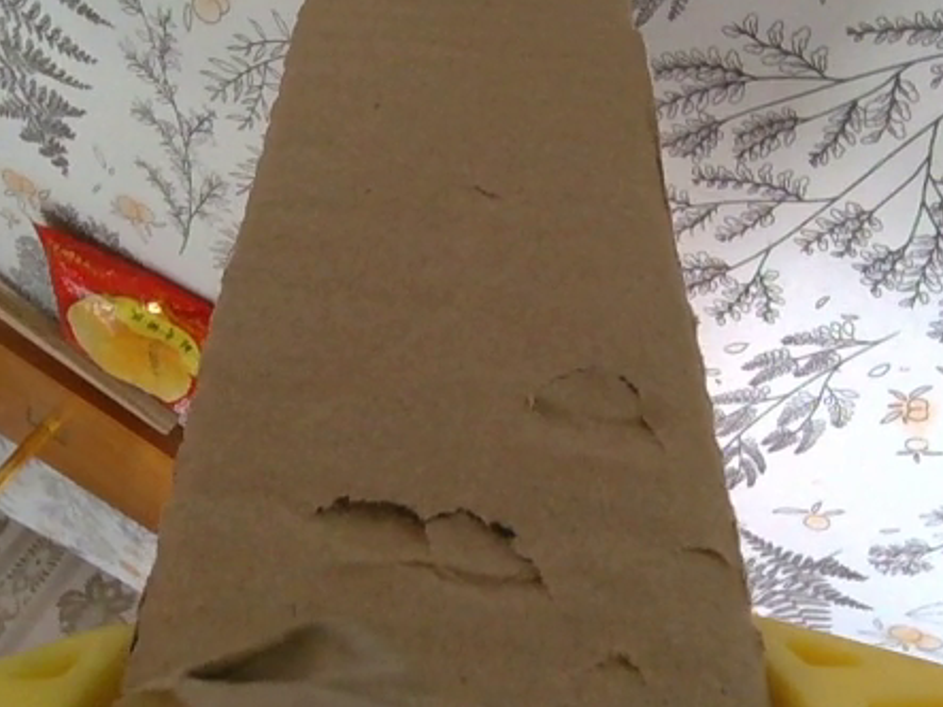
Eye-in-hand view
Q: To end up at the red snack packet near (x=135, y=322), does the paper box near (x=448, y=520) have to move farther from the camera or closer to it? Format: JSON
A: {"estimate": "farther"}
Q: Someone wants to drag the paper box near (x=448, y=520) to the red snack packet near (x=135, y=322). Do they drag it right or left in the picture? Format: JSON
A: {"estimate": "left"}
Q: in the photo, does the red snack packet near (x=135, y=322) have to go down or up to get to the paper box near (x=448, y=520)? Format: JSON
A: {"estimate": "down"}
